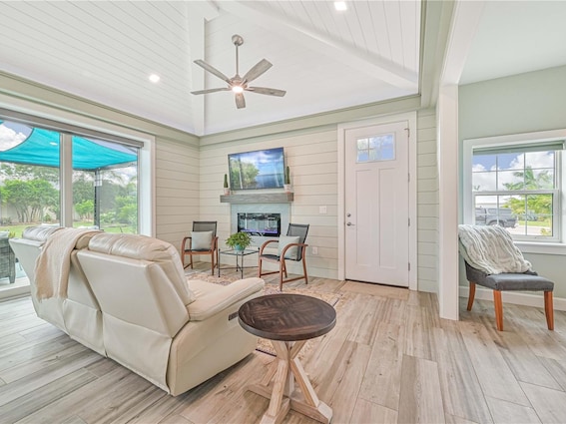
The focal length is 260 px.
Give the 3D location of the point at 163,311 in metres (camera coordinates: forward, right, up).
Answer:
(1.38, -0.65, -0.54)

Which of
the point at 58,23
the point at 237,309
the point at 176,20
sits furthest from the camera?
the point at 176,20

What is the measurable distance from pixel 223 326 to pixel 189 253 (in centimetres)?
308

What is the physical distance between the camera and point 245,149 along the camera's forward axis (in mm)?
4964

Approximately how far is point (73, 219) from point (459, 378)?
4703mm

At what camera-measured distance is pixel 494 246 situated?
118 inches

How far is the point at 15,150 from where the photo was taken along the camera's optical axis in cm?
315

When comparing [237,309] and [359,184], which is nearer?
[237,309]

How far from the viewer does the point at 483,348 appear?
218cm

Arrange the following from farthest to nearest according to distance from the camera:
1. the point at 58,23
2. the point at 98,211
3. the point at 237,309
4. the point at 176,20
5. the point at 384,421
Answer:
the point at 98,211 > the point at 176,20 > the point at 58,23 > the point at 237,309 > the point at 384,421

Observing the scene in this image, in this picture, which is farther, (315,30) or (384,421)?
(315,30)

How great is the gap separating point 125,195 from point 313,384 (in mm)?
4221

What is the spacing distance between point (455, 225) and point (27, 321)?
176 inches

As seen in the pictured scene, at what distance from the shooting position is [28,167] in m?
3.27

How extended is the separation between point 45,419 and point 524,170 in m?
4.93

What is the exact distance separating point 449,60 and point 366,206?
2.05 meters

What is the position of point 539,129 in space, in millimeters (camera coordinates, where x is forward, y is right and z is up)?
(3065, 2891, 935)

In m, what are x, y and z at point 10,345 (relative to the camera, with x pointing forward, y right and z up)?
(2.09, -2.31, -1.13)

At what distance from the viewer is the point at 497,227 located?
311 cm

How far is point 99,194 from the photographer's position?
3975 millimetres

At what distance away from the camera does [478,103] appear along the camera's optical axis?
10.8ft

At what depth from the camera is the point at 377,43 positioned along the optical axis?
2.89 meters
